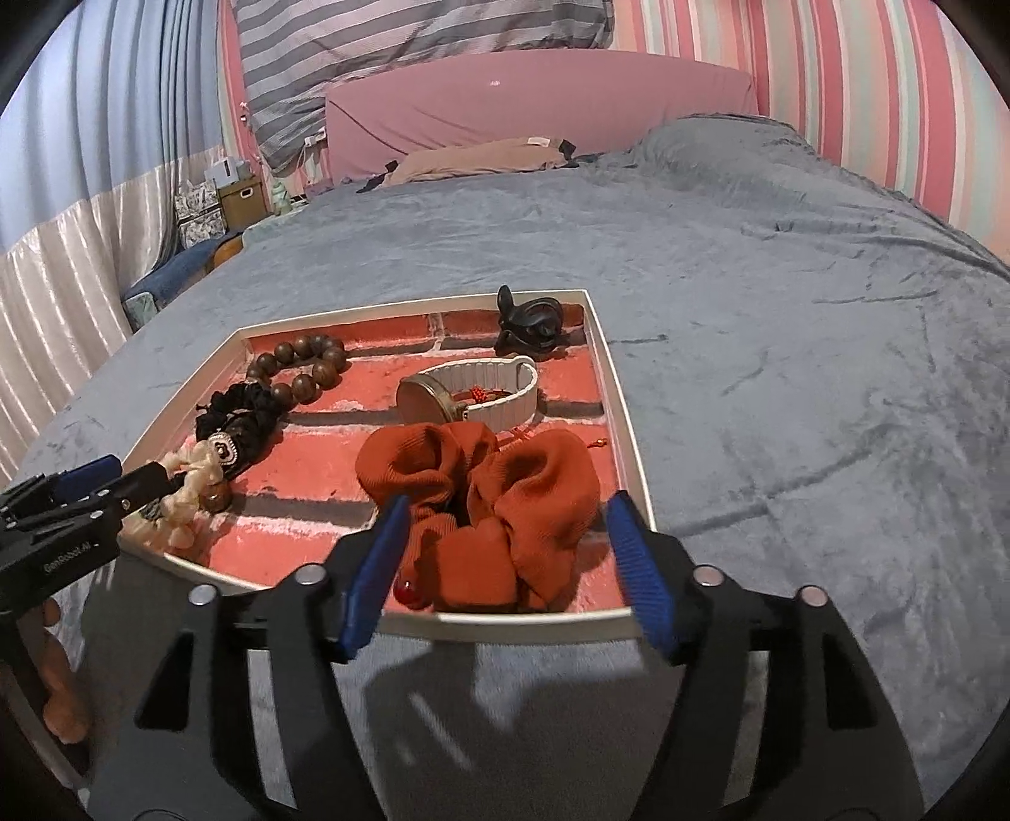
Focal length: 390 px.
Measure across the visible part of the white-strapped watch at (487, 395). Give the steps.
Physical span: about 7.6 cm
Edge pixels: (396, 401), (537, 392)
Span in pixels = sqrt((537 - 396)^2 + (401 - 392)^2) = 141 px
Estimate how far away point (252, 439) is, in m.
0.213
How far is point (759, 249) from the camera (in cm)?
43.3
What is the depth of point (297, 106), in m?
1.275
